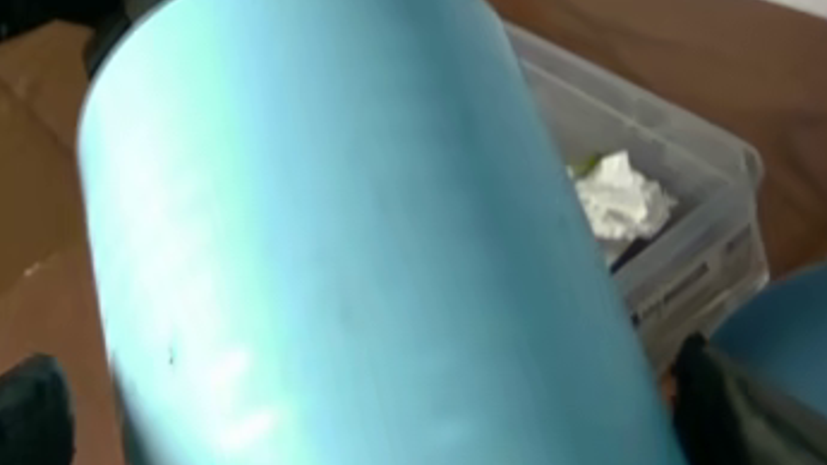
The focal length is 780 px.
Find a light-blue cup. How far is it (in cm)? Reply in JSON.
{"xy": [394, 408], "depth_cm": 7.0}
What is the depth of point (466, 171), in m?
0.087
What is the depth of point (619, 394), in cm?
7.9
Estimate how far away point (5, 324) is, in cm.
88.6
